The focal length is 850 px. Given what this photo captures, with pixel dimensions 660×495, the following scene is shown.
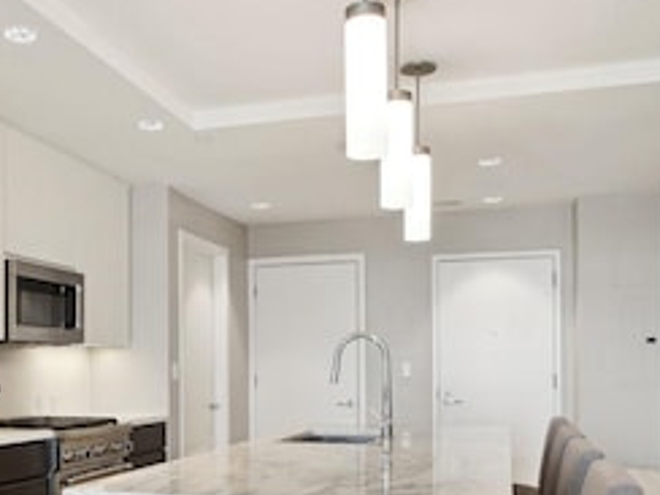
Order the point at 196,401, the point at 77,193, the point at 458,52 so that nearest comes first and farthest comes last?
1. the point at 458,52
2. the point at 77,193
3. the point at 196,401

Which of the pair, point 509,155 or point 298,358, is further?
point 298,358

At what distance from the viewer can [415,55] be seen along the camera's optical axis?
12.7 feet

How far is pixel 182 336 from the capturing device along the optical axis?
5.79m

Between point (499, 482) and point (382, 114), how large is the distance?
97 cm

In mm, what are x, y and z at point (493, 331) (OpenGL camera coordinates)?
(1253, -686, -6883)

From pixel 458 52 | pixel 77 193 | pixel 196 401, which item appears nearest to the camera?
pixel 458 52

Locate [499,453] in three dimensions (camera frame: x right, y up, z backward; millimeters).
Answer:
(547, -685, -2836)

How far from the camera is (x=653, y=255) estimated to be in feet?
21.5

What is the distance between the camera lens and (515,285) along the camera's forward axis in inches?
272

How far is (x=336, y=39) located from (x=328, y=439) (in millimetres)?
1639

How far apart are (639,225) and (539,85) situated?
276 centimetres

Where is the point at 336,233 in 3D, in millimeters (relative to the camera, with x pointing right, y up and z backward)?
(27, 87, -7177)

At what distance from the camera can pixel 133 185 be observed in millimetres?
5507

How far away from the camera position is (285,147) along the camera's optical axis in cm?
485

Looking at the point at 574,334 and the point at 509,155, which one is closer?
the point at 509,155

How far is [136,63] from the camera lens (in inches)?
148

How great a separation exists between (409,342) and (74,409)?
2.94 meters

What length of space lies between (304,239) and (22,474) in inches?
156

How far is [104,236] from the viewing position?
5055 millimetres

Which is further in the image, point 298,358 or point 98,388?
point 298,358

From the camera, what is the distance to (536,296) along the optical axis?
687 cm

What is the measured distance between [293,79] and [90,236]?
159cm
